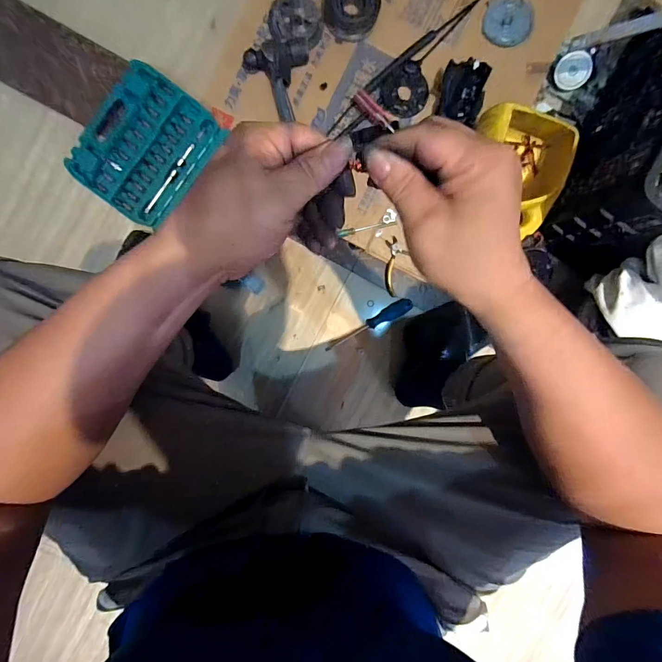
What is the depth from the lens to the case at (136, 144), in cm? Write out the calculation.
Opposite edges: (187, 93), (105, 203)
Real size across the line of sight ≈ 26.6 cm
Size in pixels = √((187 - 105)² + (203 - 93)²) = 137 px
Focal length ≈ 360 px
Depth = focal length · real size / size in pixels = 360 · 26.6 / 137 = 69.9 cm
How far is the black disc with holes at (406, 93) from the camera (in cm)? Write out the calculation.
Opposite edges: (409, 60), (409, 119)
Real size across the line of sight ≈ 11.6 cm
Size in pixels = 119 - 60 = 59 px
Depth = focal length · real size / size in pixels = 360 · 11.6 / 59 = 70.8 cm
